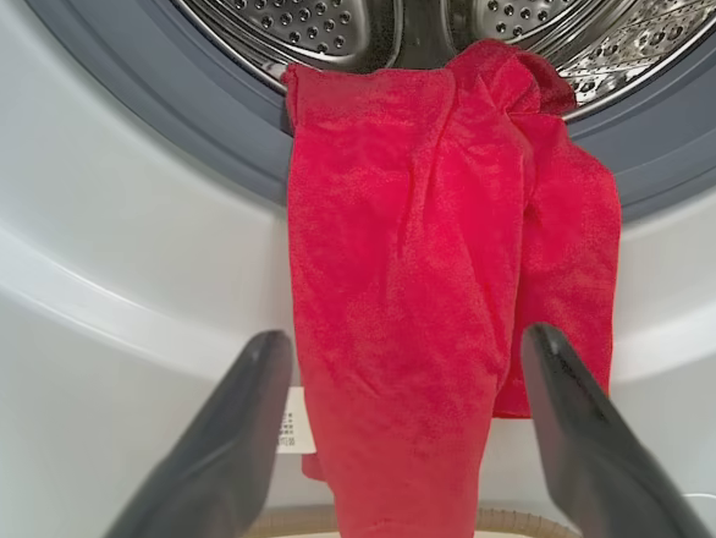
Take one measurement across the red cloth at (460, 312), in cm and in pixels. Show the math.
Real span ≈ 16.5 cm
Opposite edges: (444, 69), (474, 518)
Span in pixels = √((474 − 444)² + (518 − 69)²) = 450 px
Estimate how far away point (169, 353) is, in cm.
23.2
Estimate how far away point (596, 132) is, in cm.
26.0
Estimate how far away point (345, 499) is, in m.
0.207
